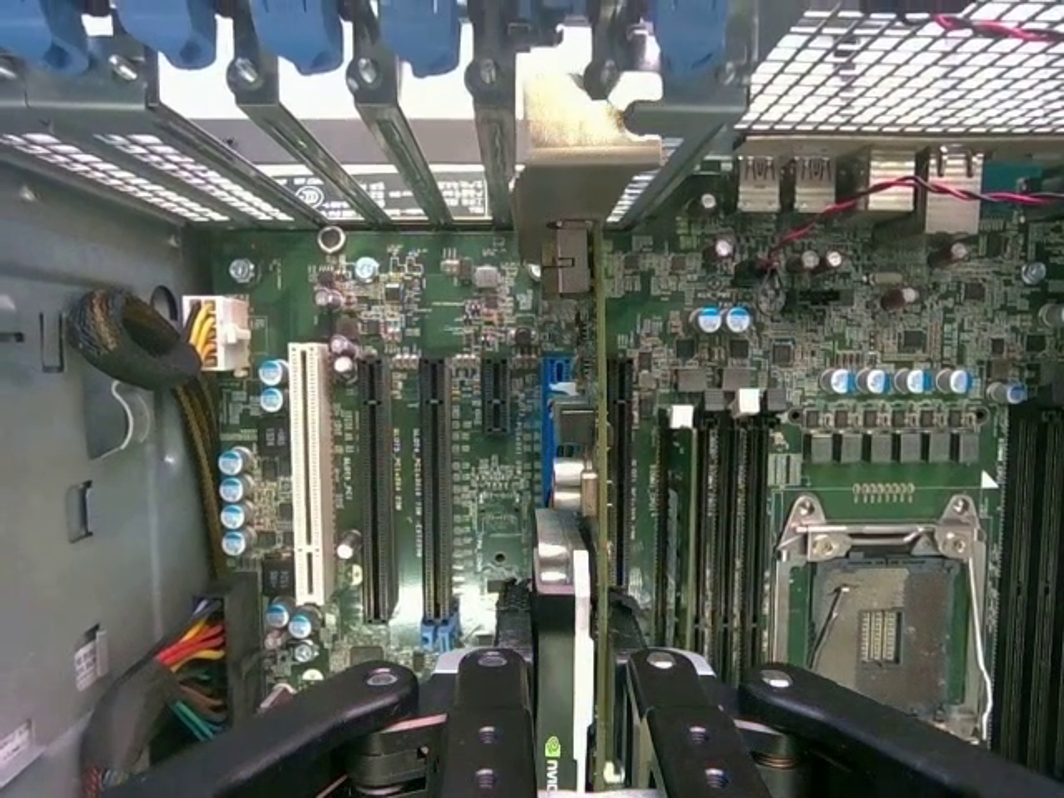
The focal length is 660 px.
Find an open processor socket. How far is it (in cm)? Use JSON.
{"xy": [873, 617], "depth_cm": 23.1}
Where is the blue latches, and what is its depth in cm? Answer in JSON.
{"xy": [300, 34], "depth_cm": 9.9}
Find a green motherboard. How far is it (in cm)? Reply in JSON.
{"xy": [449, 551], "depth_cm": 22.6}
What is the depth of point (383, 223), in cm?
21.4
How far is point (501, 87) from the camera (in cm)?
11.1
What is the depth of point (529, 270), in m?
0.219
